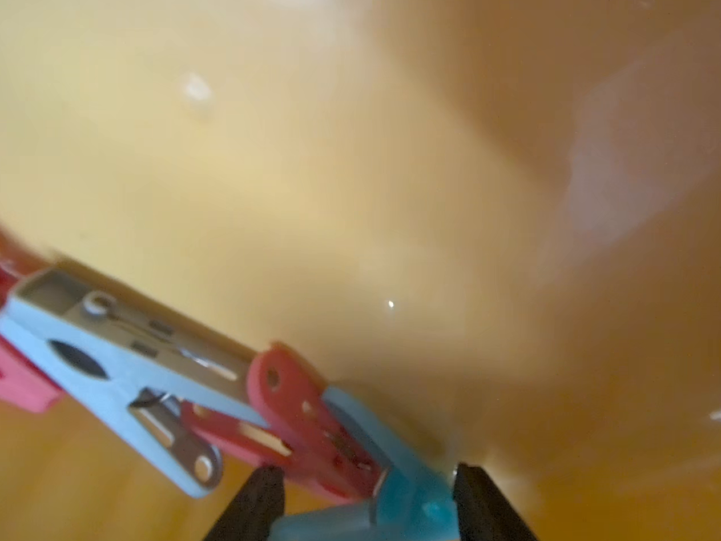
- the grey pin at (109, 365) left/right of gripper: Left.
- finger alignment to the blue pin at (405, 507): Right 0.9 cm; down 0.1 cm.
- up/down move to align with the grey pin at (109, 365) (tool frame): Up 3.6 cm.
